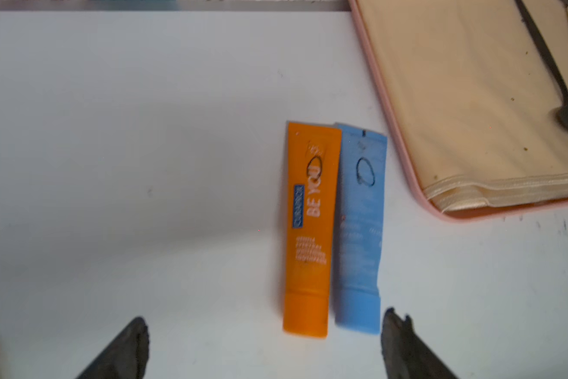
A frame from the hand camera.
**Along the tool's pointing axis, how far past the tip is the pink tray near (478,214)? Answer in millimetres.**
about 132mm

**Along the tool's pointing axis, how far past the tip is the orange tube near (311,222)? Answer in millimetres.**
about 100mm

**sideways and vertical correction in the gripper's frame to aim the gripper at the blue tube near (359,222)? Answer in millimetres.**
70mm right, then 42mm down

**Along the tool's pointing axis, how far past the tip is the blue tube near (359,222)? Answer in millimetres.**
about 106mm

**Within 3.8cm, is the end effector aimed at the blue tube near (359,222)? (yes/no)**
no

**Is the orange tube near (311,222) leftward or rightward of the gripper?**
right

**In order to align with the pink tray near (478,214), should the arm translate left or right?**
right

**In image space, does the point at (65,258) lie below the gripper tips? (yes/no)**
no

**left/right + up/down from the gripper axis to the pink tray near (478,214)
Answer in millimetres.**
177mm right, then 54mm down

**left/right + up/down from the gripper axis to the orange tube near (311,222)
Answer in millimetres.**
34mm right, then 37mm down

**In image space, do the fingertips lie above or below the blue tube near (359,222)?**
below

